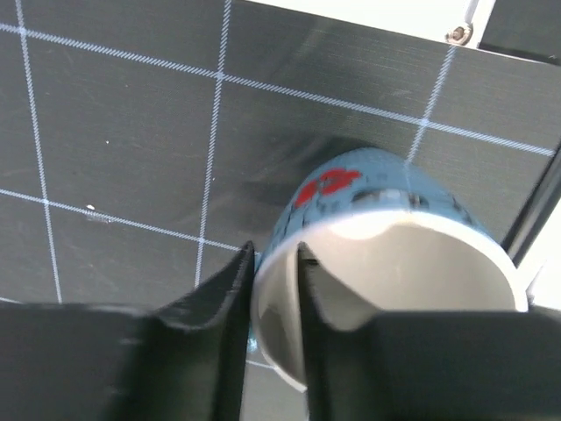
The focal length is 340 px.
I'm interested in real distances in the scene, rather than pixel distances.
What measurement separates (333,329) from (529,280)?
20.2 cm

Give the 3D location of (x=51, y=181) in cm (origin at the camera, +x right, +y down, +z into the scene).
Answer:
(-15.4, -1.9, 22.6)

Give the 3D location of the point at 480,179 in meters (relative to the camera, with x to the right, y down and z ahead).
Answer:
(0.110, -0.017, 0.188)

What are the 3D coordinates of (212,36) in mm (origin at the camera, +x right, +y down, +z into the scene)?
(-35, -89, 175)

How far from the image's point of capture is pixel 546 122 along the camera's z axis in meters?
0.172

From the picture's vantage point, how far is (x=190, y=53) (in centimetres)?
18.0

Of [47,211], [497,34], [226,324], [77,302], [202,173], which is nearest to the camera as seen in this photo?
[226,324]

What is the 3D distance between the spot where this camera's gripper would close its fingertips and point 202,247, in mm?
98

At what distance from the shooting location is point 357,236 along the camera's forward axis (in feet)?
0.633

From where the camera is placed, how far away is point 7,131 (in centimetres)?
21.5

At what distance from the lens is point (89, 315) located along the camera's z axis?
0.034m

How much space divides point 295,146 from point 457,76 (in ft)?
0.290

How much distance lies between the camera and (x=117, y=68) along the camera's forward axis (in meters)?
0.188

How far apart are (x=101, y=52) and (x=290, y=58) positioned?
104 millimetres

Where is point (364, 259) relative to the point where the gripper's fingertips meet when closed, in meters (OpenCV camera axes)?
(0.047, 0.008, 0.033)

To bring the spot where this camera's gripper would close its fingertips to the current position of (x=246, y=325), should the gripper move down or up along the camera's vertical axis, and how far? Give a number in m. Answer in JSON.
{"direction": "down", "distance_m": 0.022}

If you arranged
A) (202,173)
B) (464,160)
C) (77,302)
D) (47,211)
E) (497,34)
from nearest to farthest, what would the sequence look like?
(497,34) < (464,160) < (202,173) < (47,211) < (77,302)

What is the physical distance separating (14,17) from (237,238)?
173 mm

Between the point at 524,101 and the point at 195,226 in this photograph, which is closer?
the point at 524,101

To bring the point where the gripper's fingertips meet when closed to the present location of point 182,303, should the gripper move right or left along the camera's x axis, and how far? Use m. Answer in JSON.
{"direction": "left", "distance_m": 0.022}

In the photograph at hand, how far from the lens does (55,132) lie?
0.690 ft

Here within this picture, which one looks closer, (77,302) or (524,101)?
(524,101)

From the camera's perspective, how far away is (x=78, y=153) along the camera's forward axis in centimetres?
21.5

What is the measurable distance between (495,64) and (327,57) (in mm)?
81

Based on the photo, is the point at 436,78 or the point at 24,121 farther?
the point at 24,121

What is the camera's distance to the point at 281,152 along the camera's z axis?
19.6 cm

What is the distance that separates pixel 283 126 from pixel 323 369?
0.143 metres
